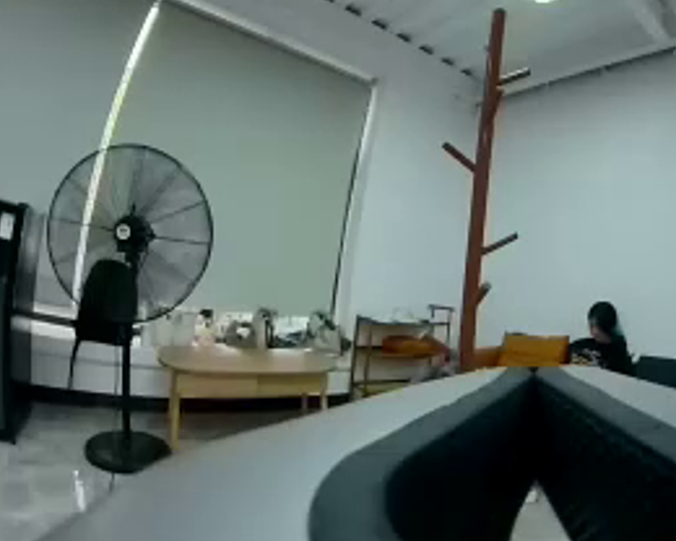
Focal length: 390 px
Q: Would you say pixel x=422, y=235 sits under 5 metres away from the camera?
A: Yes
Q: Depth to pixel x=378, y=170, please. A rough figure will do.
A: Approx. 3.0 metres
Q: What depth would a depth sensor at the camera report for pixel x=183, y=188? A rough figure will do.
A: Approx. 2.0 metres
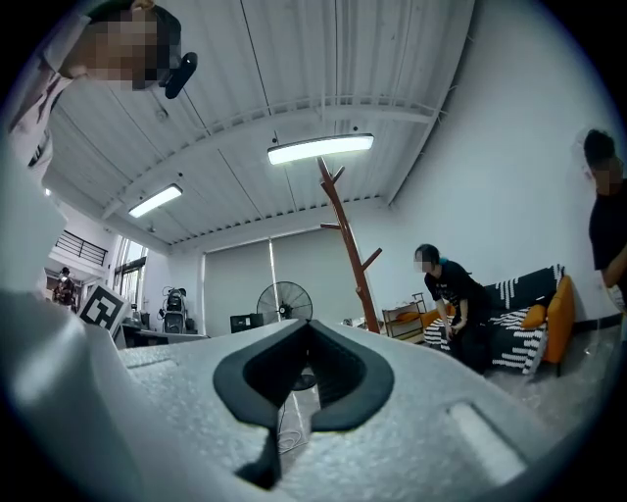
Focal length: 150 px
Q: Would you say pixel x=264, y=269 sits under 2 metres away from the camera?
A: No
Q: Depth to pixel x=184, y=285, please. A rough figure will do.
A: Approx. 2.7 metres
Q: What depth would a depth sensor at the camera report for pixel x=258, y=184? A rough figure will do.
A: Approx. 2.1 metres
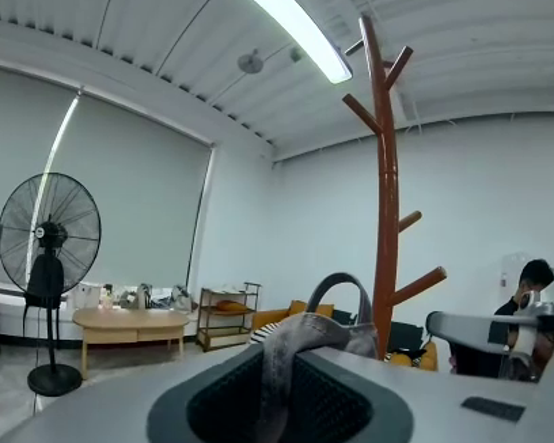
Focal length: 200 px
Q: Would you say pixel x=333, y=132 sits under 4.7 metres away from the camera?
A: Yes
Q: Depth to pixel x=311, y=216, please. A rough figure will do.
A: Approx. 2.6 metres
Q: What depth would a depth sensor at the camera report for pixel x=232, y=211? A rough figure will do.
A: Approx. 2.6 metres
